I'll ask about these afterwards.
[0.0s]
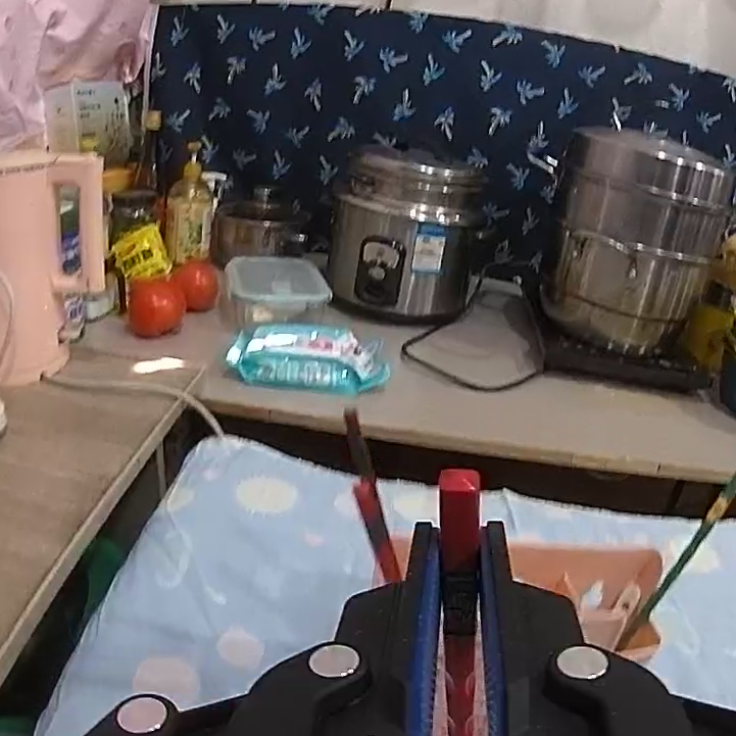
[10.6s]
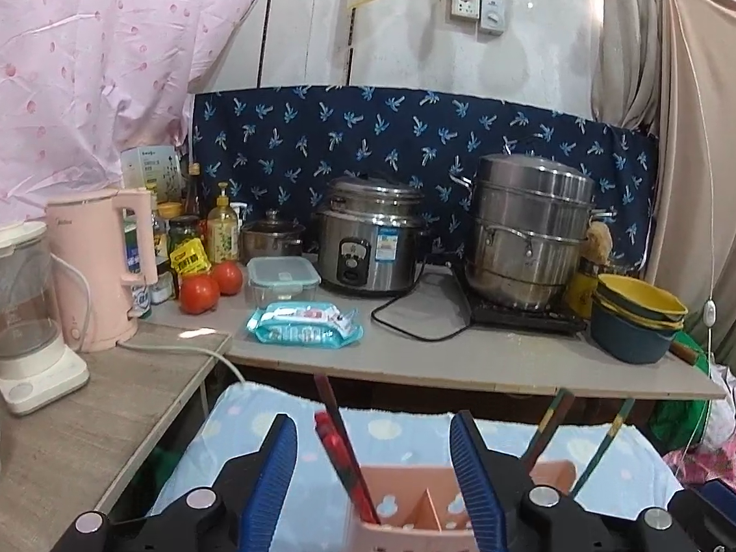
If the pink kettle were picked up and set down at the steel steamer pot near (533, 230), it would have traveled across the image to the right.
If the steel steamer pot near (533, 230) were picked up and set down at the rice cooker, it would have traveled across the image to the left.
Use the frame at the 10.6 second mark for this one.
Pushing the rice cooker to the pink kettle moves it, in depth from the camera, closer
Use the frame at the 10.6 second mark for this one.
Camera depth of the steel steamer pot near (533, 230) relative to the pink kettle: farther.
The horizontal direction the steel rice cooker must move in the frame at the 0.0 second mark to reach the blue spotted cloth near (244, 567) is left.
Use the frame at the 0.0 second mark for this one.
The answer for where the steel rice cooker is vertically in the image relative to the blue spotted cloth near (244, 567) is up.
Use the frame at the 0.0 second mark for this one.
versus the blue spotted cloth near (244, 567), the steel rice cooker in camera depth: farther
